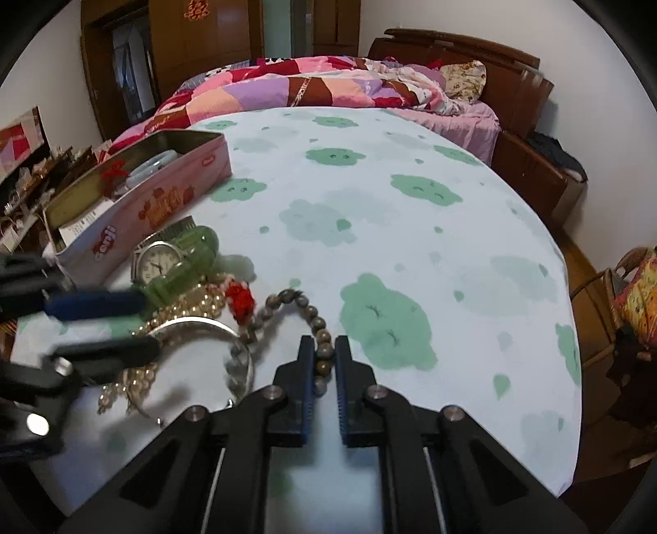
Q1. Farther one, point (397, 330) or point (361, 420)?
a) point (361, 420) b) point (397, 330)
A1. b

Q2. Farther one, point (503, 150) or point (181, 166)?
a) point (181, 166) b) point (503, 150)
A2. b

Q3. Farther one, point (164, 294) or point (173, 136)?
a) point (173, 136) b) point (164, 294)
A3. a

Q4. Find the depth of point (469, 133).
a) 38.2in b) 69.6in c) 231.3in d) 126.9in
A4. a

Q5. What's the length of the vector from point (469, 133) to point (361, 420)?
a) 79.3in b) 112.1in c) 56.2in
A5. c

